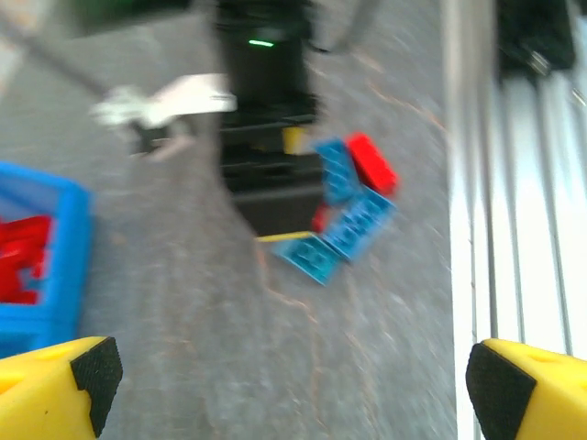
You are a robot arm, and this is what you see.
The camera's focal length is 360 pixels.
L/R offset to the red lego at (x=378, y=174) ... 3.0 inches right
the blue lego at (x=351, y=233) fingertip range ... 9.5 inches
